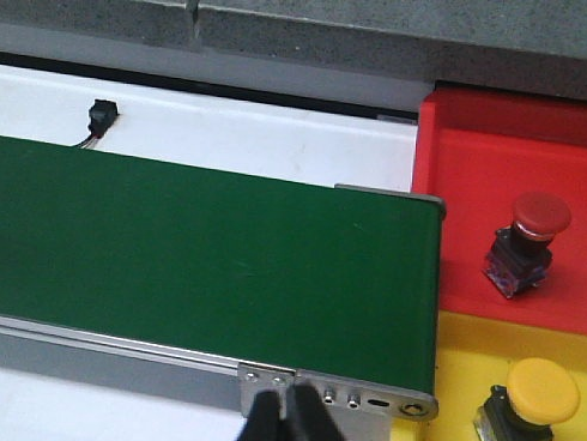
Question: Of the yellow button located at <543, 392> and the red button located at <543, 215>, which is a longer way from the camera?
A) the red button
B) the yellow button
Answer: A

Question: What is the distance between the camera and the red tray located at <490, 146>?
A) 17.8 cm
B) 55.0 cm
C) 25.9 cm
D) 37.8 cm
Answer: B

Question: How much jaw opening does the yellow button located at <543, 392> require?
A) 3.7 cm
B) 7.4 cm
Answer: A

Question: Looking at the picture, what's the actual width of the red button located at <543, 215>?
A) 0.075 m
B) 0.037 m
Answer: B

